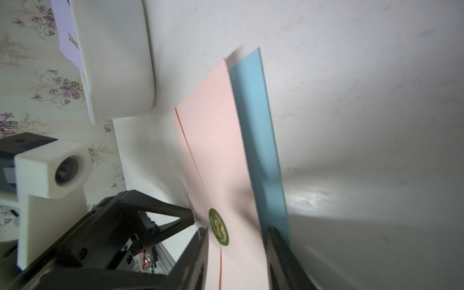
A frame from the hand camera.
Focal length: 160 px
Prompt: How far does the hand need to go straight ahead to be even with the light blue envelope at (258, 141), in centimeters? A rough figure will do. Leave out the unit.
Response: 2

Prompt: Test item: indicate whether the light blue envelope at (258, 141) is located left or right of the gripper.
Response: right

